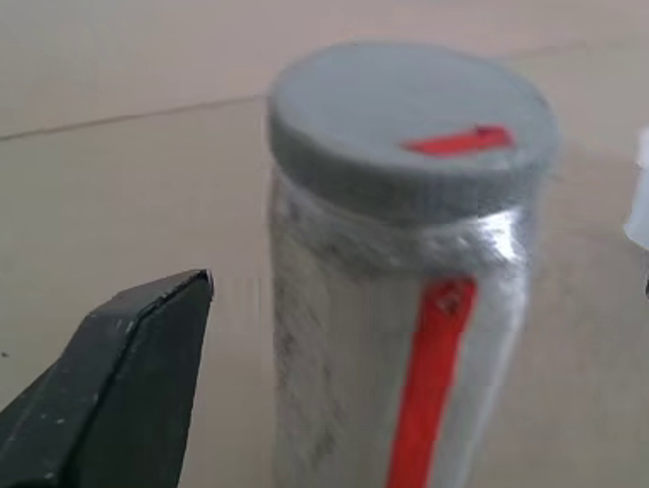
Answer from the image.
deeper object, point 299,339 vs point 175,332 ... Point 299,339.
the lid at 412,131 depth ... 3.9 in.
point 405,387 range from camera ... 4.5 in.
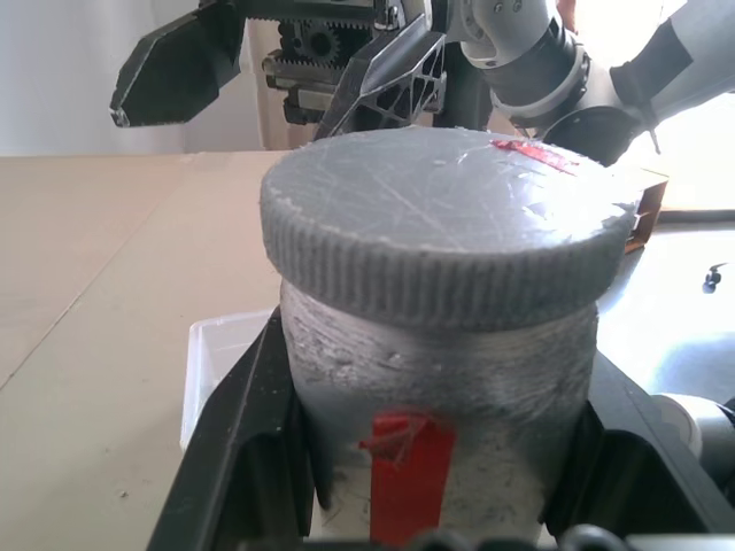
deeper object, the red label at 407,465 vs point 657,109 ... Point 657,109.
point 183,93 depth ... 5.6 in.
point 565,121 range from camera ... 11.7 in.
